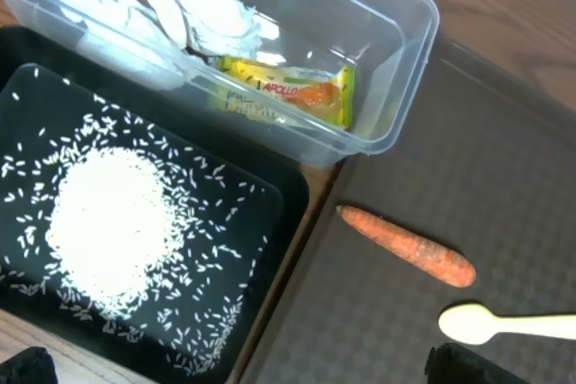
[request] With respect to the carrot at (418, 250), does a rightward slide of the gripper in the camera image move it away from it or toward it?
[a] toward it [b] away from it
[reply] [a] toward it
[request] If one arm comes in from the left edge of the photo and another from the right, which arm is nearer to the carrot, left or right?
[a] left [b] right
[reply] [b] right
